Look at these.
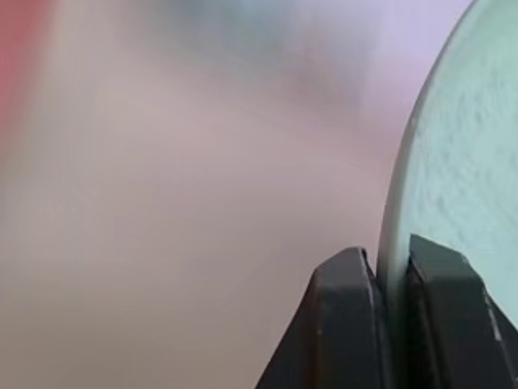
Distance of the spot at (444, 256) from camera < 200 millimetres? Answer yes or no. yes
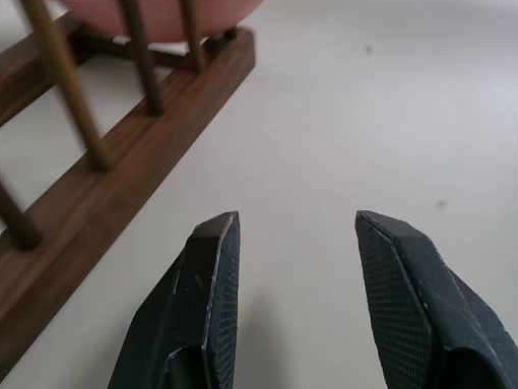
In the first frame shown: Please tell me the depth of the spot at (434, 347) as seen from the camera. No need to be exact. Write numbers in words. sixty-eight millimetres
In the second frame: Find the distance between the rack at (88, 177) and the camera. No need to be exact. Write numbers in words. one hundred fifty-six millimetres
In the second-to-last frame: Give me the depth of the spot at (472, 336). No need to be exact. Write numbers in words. sixty-eight millimetres
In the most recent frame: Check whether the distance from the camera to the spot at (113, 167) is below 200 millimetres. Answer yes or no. yes
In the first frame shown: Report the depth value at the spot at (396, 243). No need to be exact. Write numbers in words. eighty-five millimetres
